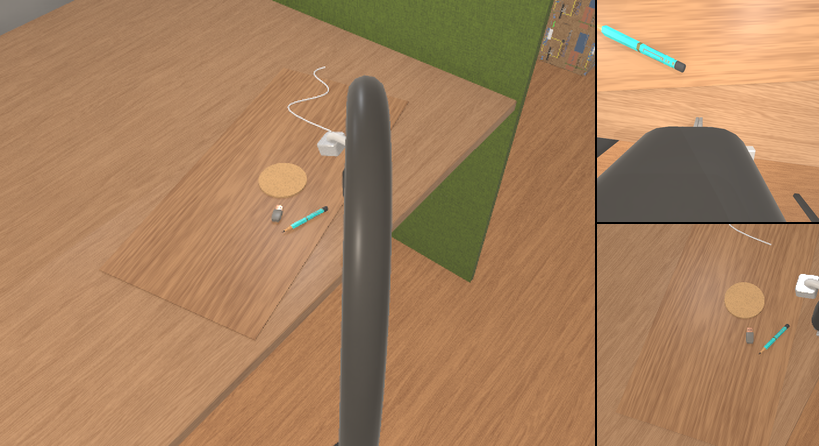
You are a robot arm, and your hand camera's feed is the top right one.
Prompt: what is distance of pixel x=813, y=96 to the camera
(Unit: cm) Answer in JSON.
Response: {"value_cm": 13.9}

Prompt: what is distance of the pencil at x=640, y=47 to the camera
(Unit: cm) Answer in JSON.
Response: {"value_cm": 10.4}

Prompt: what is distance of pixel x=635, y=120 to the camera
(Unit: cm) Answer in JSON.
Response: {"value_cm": 14.1}

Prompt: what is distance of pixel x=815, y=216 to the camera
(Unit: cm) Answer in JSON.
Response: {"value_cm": 100.2}

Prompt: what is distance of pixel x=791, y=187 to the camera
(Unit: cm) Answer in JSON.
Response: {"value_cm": 116.0}

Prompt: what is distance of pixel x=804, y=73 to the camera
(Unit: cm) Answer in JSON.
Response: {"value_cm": 12.6}

